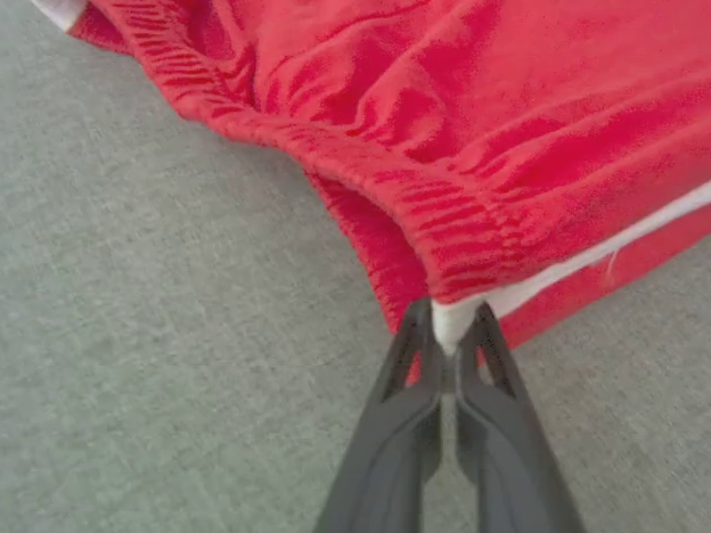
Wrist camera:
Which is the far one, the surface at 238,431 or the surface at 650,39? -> surface at 650,39
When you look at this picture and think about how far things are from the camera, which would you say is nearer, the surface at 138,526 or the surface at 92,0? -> surface at 138,526
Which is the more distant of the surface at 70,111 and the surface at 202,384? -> surface at 70,111
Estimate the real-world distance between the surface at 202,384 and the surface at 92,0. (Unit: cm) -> 12.5
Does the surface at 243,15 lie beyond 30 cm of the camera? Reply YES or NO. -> NO
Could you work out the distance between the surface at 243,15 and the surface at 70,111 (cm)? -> 6.2
